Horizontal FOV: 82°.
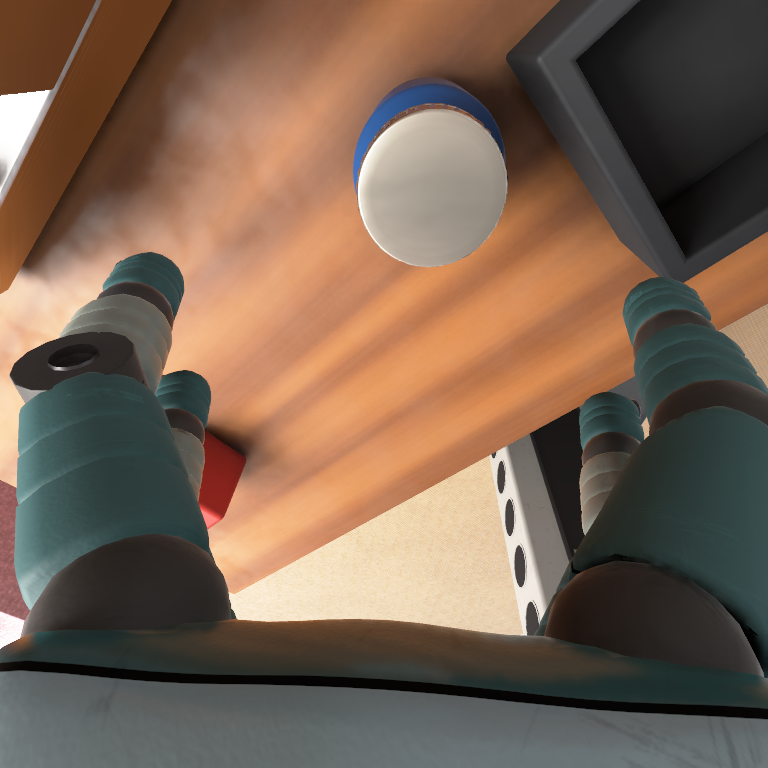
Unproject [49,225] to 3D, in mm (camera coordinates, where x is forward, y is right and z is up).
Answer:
(232, -176, 84)

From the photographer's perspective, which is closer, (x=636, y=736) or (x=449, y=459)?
(x=636, y=736)

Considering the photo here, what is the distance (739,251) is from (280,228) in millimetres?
234

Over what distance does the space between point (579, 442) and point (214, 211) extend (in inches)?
28.48

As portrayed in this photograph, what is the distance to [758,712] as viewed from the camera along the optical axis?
1.22 inches

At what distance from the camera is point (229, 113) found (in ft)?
0.648

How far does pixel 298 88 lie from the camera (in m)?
0.190

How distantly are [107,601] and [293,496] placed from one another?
0.329m

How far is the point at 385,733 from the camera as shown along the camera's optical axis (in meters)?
0.029

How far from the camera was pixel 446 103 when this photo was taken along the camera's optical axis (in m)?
0.142

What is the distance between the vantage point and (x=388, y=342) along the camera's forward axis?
266mm

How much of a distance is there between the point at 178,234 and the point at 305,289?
7.1cm

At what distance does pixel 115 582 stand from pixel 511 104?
219mm

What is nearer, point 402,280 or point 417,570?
point 402,280

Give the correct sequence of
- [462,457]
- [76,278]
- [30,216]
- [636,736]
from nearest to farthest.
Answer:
[636,736]
[30,216]
[76,278]
[462,457]

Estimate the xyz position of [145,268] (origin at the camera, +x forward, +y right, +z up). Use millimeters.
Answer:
(105, -57, 27)

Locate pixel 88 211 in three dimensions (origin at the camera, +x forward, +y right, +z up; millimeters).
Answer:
(227, -152, 89)

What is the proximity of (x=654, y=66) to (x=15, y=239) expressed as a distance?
0.282 metres

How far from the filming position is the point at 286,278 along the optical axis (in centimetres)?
24.4

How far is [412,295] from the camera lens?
24.6 centimetres

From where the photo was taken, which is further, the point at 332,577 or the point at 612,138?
the point at 332,577

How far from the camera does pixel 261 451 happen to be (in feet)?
1.078

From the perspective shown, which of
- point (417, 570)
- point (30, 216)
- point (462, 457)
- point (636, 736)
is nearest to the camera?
point (636, 736)
